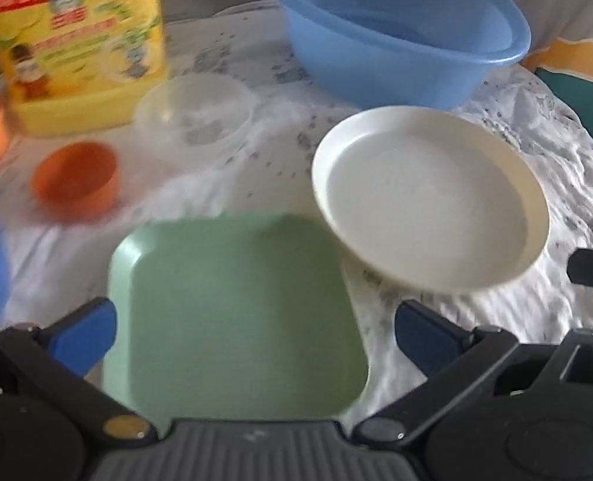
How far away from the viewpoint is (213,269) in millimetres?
269

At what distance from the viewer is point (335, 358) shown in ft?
0.776

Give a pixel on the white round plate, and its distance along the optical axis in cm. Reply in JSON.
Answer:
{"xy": [429, 198], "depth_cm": 32.3}

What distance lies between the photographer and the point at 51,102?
0.313m

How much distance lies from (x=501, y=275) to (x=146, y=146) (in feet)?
0.893

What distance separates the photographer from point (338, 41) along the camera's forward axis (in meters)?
0.327

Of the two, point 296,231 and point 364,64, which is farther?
point 364,64

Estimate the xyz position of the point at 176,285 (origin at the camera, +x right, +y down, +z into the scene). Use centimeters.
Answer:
(-7.3, 2.8, 25.9)

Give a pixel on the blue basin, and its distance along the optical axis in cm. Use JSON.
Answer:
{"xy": [396, 14], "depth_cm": 48.3}

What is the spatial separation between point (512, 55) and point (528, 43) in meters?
0.047

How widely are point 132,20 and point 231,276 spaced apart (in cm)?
21.4

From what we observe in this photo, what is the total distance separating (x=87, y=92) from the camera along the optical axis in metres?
0.319

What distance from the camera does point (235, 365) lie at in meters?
0.231

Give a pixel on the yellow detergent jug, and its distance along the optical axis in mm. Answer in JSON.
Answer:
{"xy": [71, 14], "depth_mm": 265}

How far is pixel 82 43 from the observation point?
0.940 ft

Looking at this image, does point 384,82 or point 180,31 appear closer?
point 384,82

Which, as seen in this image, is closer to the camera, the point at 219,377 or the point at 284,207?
the point at 219,377

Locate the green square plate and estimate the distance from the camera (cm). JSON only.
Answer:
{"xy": [232, 319], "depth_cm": 24.9}

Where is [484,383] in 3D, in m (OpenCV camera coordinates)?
(0.038, 0.029, 0.079)

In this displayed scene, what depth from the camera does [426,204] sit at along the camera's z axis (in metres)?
0.320

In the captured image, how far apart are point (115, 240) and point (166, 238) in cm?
3.7
